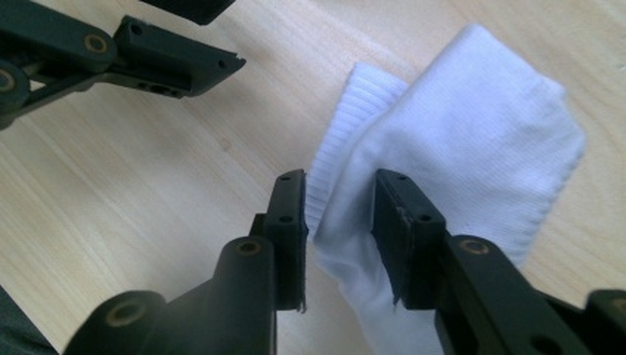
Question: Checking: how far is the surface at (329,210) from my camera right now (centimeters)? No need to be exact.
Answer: 10cm.

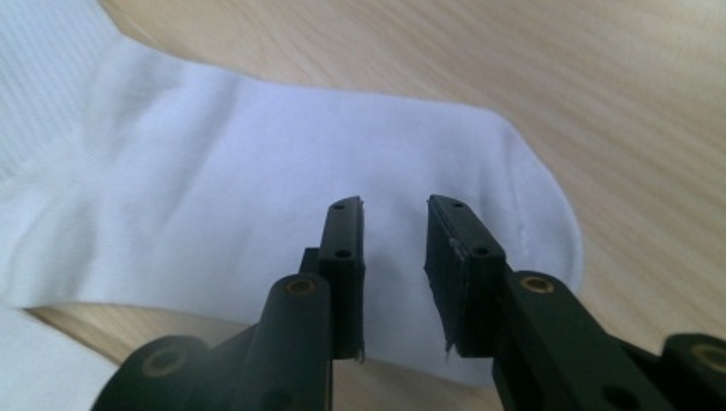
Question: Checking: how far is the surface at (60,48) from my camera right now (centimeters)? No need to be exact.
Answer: 14cm.

